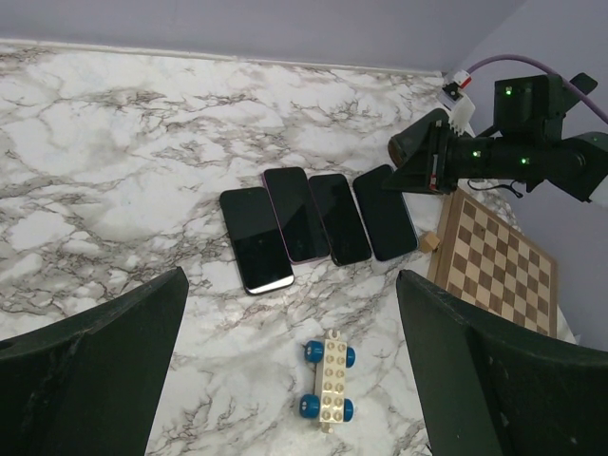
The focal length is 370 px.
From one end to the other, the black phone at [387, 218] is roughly 15 cm.
